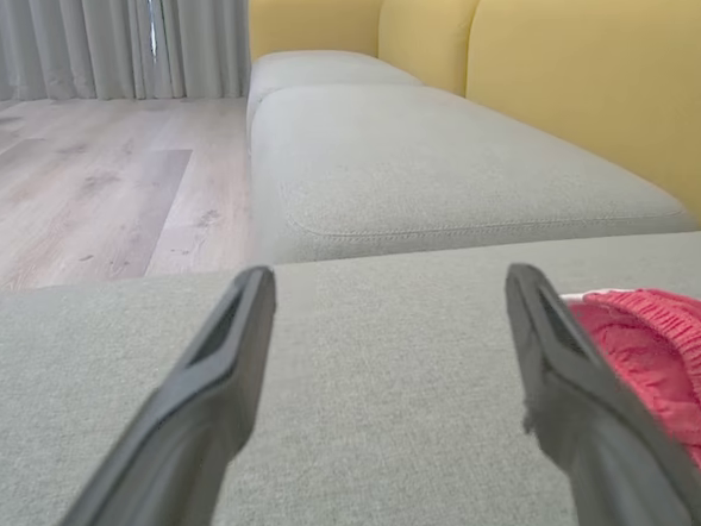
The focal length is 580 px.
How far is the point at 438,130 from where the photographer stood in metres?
0.997

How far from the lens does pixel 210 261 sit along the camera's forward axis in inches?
55.13

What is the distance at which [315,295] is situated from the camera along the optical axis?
0.412 meters

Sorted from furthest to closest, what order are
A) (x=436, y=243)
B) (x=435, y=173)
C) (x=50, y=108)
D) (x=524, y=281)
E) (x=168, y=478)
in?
(x=50, y=108) > (x=435, y=173) > (x=436, y=243) > (x=524, y=281) > (x=168, y=478)

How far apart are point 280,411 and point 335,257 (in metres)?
0.366

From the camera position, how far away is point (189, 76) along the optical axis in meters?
3.579

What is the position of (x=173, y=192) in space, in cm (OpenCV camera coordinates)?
(-56.0, -22.7, 188.1)

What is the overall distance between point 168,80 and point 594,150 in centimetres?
311.3

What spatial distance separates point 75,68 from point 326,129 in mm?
3028

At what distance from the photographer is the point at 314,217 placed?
687mm

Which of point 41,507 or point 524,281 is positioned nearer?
point 524,281

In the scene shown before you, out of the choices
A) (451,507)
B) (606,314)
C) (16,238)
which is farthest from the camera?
(16,238)

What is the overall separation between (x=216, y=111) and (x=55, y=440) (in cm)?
311.6

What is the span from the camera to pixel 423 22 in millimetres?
2023

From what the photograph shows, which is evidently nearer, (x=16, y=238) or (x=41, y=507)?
(x=41, y=507)

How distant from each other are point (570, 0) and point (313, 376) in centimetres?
108.3

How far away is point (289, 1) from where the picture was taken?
2697 millimetres

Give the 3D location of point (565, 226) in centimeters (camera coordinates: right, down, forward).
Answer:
(25.9, -4.4, 68.3)

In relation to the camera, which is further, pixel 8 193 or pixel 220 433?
pixel 8 193

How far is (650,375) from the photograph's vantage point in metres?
0.260

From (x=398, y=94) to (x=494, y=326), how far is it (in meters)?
1.168

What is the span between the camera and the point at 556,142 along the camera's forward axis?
3.209 feet

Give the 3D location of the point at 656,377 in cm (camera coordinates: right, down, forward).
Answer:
(14.0, 5.3, 25.8)
